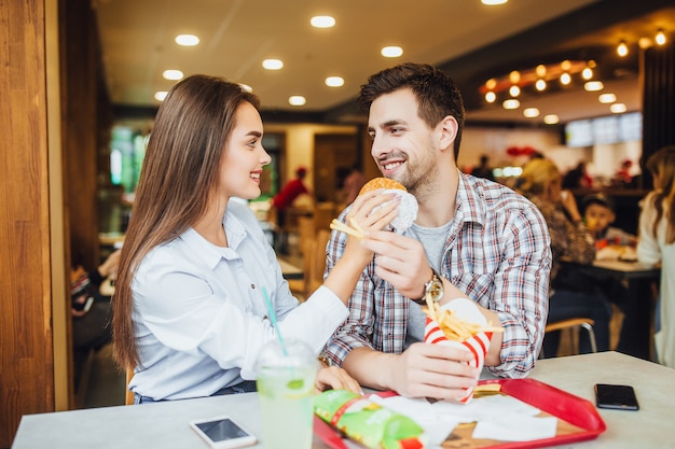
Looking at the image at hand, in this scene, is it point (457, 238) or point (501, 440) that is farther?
point (457, 238)

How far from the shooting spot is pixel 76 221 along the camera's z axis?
5.21 meters

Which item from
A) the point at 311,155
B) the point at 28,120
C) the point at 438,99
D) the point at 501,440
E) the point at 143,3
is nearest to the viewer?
the point at 501,440

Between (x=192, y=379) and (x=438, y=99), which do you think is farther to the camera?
(x=438, y=99)

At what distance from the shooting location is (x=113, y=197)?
8.53m

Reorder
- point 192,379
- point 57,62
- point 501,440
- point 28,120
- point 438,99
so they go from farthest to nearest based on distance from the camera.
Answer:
point 57,62 → point 28,120 → point 438,99 → point 192,379 → point 501,440

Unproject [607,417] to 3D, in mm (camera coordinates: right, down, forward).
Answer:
(535, 382, 1241)

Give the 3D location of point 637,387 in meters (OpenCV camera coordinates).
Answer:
(0.68, 0.37, 1.43)

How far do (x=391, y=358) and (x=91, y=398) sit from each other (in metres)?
3.11

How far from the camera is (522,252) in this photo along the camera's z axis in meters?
1.73

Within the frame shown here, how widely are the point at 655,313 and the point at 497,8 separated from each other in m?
3.11

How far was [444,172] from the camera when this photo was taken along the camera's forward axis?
1.93 meters

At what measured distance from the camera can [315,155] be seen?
57.5 feet

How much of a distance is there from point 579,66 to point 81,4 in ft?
19.6

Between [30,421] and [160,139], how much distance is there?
2.35 feet

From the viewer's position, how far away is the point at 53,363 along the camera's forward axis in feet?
8.27

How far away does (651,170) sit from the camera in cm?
429

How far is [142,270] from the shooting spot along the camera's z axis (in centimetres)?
147

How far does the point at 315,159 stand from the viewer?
57.7ft

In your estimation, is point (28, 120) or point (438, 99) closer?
point (438, 99)

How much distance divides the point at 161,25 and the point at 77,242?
2.71 meters

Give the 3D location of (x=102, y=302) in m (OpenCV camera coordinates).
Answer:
(-1.40, 0.46, 3.74)

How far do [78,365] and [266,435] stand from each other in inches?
128
